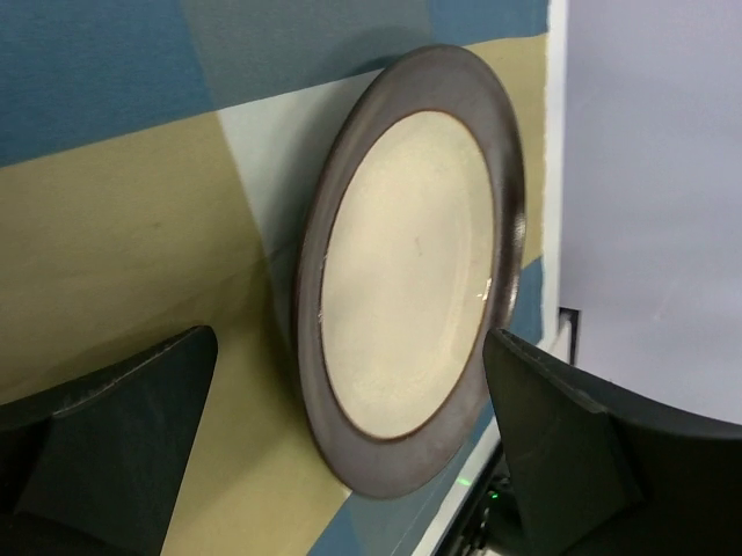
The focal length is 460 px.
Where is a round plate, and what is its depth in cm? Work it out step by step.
Position in the image: (438, 78)
Edge pixels: (364, 493), (453, 47)
Size in pixels = sqrt((453 - 364)^2 + (493 - 47)^2) = 455 px
True size ≈ 20.0 cm
Distance = focal length * true size / size in pixels = 460 * 20.0 / 455 = 20.2 cm
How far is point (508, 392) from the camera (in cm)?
12.4
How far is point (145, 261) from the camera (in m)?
0.126
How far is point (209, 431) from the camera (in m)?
0.154
